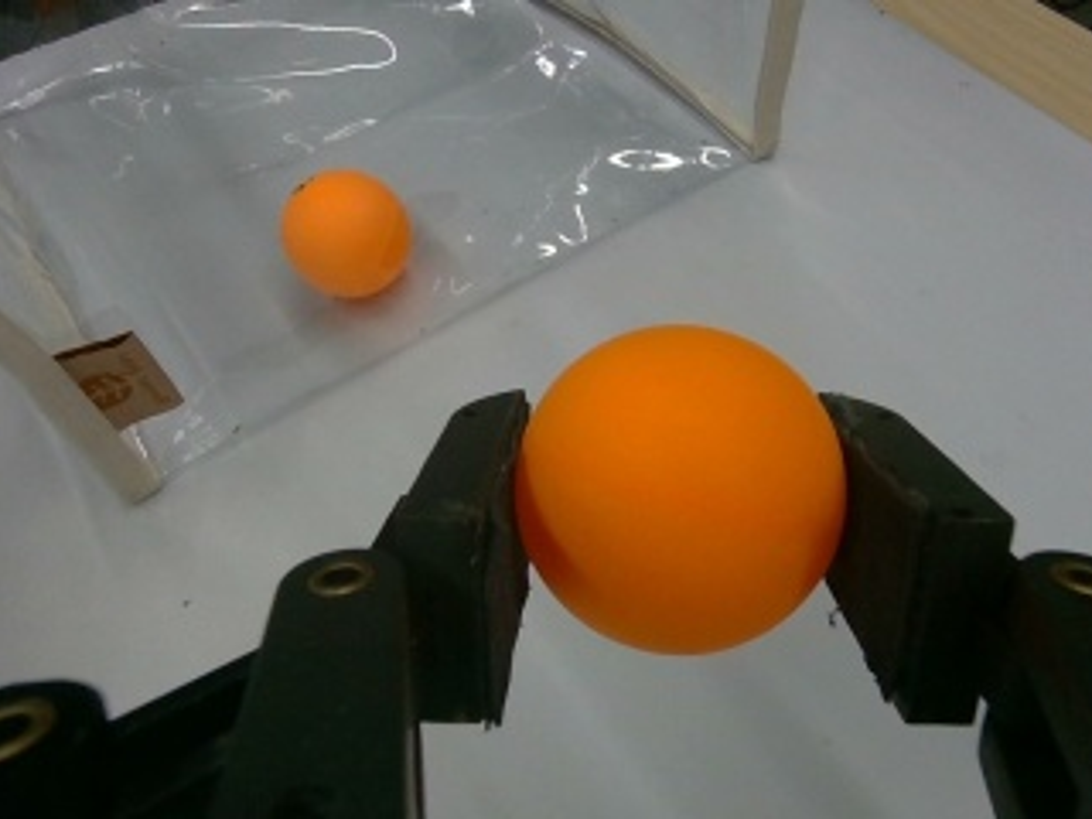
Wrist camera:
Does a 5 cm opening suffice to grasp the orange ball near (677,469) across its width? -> Yep.
